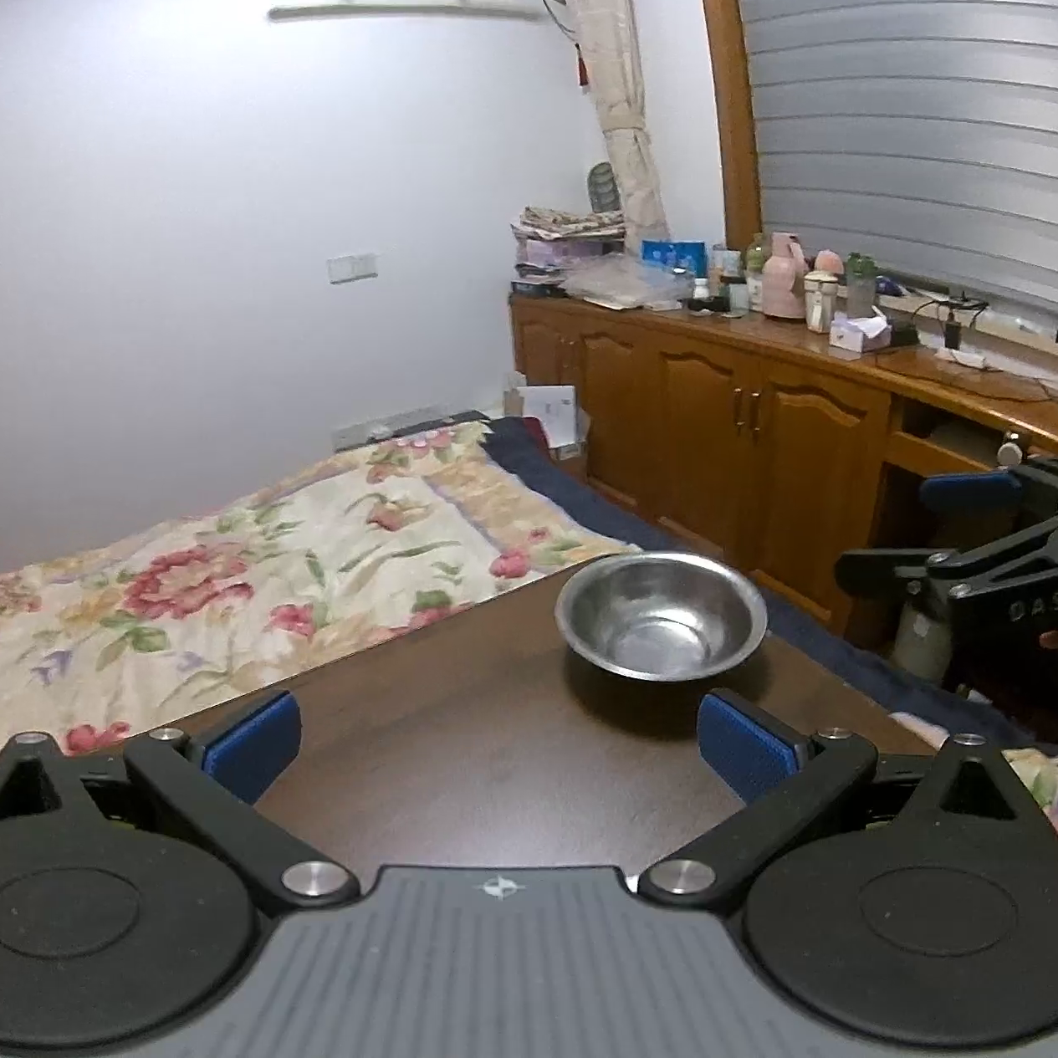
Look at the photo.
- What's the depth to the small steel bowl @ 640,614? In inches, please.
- 16.7 inches or so.
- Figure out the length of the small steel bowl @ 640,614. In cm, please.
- Roughly 13.5 centimetres.
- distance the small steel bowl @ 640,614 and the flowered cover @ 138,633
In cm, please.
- Straight line: 87.3 centimetres.
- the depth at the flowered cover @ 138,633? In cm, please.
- The flowered cover @ 138,633 sits about 91.5 centimetres away.
